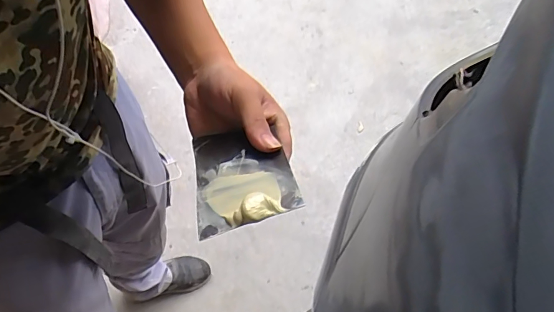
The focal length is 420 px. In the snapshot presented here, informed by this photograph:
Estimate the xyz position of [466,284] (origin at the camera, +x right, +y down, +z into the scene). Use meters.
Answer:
(0.117, 0.080, 0.268)

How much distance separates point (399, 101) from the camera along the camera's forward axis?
1.593 metres

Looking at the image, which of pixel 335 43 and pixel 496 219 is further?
pixel 335 43

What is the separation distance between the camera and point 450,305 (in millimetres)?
276

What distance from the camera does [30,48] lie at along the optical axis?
0.923 feet

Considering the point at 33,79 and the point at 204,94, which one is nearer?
the point at 33,79

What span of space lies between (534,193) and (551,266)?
0.042 metres

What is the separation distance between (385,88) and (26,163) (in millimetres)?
1441

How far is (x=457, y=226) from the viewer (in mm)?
296

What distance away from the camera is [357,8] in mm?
1860

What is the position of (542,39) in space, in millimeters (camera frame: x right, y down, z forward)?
(177, -77, 305)

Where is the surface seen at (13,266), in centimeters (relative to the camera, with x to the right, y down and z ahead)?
(-31.9, 13.3, 47.1)

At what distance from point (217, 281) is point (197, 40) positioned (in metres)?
0.972

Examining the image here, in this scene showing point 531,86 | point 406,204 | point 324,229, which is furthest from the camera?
point 324,229

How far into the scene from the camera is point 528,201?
0.824ft

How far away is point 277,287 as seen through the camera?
124.9 centimetres

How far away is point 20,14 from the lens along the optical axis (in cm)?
25.5

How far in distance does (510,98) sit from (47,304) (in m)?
0.574

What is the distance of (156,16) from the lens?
43.8 centimetres

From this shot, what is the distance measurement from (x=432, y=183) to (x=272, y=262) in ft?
3.275

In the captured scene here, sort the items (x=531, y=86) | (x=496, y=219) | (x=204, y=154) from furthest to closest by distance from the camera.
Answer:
(x=204, y=154) > (x=531, y=86) > (x=496, y=219)

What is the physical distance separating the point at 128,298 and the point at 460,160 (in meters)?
1.102

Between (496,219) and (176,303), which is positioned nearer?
(496,219)
